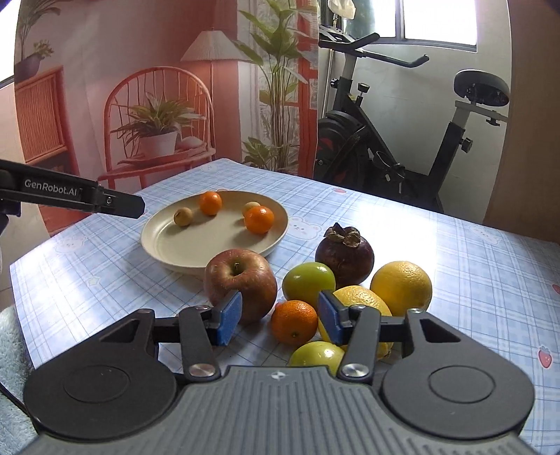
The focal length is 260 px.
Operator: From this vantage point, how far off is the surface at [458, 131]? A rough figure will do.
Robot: It's 70 centimeters away.
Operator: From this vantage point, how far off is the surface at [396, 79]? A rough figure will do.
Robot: It's 108 centimeters away.
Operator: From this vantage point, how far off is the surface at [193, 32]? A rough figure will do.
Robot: It's 69 centimeters away.
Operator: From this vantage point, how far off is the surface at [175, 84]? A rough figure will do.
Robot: It's 76 centimeters away.
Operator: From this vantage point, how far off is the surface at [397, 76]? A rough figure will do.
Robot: It's 106 centimeters away.
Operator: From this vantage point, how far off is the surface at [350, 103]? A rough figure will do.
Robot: It's 106 centimeters away.
